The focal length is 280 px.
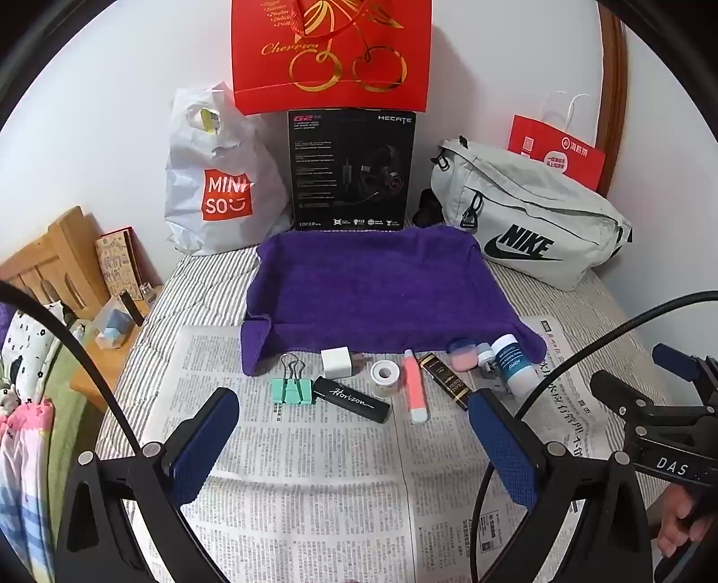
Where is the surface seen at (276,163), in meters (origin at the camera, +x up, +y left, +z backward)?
(0.267, 0.141, -0.430)

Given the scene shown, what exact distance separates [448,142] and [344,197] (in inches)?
8.56

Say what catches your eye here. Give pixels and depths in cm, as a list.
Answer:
- newspaper (313, 493): 19.8 cm
- green binder clip (291, 386): 26.5 cm
- purple towel (382, 287): 38.9 cm

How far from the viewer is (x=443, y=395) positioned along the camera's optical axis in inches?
10.87

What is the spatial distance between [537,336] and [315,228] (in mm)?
422

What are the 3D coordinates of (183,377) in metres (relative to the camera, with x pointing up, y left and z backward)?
(-0.078, 0.203, -0.276)

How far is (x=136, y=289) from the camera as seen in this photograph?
0.604 metres

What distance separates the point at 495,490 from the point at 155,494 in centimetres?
26.5

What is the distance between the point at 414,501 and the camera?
0.194 metres

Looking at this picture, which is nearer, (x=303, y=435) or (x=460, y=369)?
(x=303, y=435)

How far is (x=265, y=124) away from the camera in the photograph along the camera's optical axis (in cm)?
41.0

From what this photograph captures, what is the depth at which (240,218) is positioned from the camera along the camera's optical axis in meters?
0.404

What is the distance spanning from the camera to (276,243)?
0.416 meters

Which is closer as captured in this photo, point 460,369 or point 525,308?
point 460,369

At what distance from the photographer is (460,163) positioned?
38.3 centimetres

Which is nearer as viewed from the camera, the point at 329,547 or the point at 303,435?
the point at 329,547

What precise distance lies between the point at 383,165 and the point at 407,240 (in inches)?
5.51

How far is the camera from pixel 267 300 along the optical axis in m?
0.347
